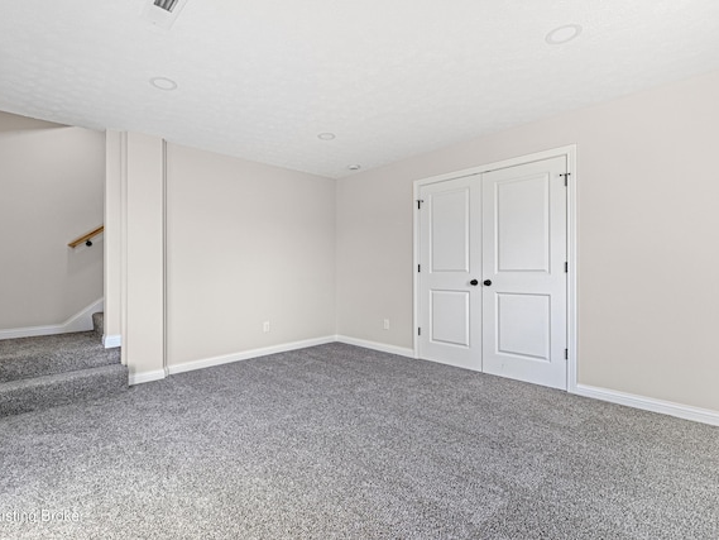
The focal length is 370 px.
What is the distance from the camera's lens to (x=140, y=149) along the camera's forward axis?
3451mm

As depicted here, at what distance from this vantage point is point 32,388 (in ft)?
8.91

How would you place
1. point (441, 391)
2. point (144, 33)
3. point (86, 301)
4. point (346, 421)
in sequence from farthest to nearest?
1. point (86, 301)
2. point (441, 391)
3. point (346, 421)
4. point (144, 33)

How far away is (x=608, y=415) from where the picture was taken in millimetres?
2693

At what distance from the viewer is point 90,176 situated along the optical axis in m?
4.26

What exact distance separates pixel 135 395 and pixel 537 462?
3.05m

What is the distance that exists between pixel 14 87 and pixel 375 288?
3.82m

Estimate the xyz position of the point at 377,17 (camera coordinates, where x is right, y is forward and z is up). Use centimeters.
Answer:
(9, 193, 133)

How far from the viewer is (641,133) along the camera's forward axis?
2.83 meters

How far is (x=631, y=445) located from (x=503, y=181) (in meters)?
2.34

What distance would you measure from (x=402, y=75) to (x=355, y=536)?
2.62 meters

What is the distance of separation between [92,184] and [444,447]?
186 inches

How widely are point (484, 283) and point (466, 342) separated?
65 centimetres

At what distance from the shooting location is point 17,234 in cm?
377

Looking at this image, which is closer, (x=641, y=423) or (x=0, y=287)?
(x=641, y=423)

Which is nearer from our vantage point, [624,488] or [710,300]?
[624,488]

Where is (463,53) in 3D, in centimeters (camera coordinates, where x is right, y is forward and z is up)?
(63, 227, 132)

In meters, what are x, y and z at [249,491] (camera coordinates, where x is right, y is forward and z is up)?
(-0.53, 1.74, -1.05)

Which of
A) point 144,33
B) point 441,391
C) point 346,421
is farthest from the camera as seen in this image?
point 441,391

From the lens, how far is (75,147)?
417 centimetres

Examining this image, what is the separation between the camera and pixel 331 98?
2818 millimetres

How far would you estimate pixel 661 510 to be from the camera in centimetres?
164

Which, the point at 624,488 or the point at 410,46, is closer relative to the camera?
the point at 624,488
